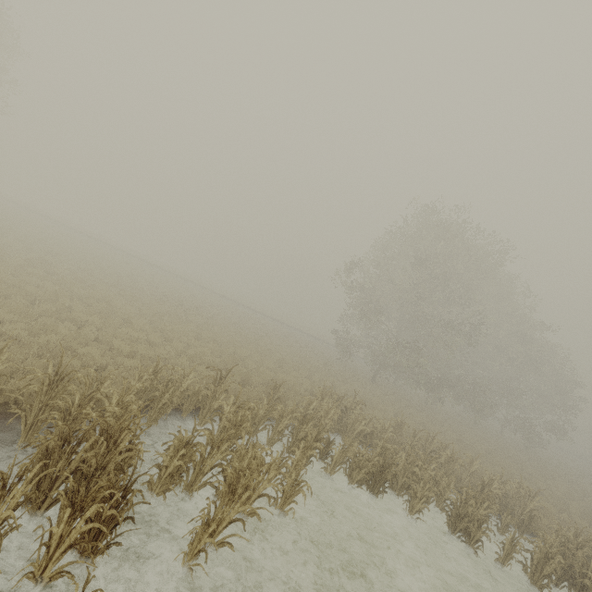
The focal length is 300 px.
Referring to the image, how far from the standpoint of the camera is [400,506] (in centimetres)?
1054

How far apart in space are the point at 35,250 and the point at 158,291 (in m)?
8.25

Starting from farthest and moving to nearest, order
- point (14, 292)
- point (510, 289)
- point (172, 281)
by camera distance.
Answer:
1. point (172, 281)
2. point (510, 289)
3. point (14, 292)

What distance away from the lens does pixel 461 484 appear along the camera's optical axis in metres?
13.2

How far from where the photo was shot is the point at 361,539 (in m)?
8.19

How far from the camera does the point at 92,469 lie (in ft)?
15.9

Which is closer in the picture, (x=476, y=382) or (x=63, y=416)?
(x=63, y=416)

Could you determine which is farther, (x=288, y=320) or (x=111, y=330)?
(x=288, y=320)

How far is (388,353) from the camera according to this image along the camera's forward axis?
25.6 m

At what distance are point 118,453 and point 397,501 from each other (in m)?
9.64

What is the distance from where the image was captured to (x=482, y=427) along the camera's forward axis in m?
31.9

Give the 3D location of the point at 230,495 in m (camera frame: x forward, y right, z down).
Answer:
(5.11, -1.12, 3.44)

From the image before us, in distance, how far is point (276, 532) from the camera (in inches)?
275

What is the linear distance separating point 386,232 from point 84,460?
2803cm

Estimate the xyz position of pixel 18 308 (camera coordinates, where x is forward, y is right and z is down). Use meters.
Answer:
(9.68, -9.09, 0.41)

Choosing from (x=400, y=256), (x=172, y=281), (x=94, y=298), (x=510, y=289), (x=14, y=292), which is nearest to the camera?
(x=14, y=292)

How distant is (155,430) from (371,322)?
22459mm

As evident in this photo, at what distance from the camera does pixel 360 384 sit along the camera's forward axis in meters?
24.3

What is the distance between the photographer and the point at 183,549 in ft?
18.1

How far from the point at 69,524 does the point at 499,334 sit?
33.3 metres
